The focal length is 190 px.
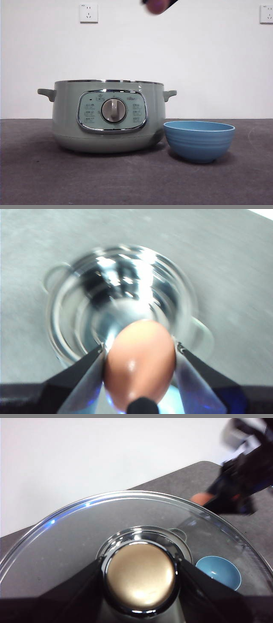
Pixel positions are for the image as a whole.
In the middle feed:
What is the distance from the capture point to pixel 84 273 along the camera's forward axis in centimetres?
33.5

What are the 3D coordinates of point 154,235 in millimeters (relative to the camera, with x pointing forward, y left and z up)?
(528, -39, 206)

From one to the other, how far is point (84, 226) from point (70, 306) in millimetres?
318

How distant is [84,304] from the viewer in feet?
1.183

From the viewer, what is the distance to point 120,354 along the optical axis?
4.38 inches

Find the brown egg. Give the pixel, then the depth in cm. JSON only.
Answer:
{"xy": [140, 358], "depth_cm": 10.6}

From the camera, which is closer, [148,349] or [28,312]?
[148,349]

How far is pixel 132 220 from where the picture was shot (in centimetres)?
55.0

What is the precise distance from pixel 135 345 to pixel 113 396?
3.0 cm

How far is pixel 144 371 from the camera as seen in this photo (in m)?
0.102

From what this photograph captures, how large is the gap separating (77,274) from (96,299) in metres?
0.070

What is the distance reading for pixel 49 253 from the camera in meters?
0.507

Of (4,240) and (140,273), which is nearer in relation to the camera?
(140,273)

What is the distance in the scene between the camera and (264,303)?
446 mm

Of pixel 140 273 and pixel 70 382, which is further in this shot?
pixel 140 273

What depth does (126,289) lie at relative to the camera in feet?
1.305

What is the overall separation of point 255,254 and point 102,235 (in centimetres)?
40.8

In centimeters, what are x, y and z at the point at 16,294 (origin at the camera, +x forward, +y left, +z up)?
(46.3, 29.5, 3.9)
